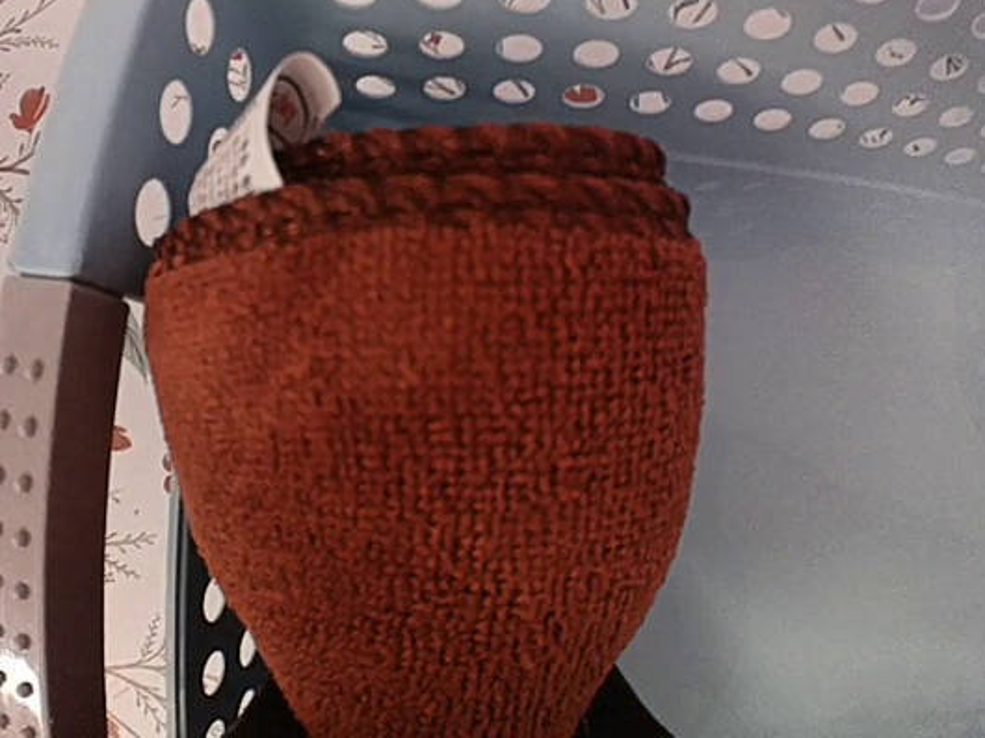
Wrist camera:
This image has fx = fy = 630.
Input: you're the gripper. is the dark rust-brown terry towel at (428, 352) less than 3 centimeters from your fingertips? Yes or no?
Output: no
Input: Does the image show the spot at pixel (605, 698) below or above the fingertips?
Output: below
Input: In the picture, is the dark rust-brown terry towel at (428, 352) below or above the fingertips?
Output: above
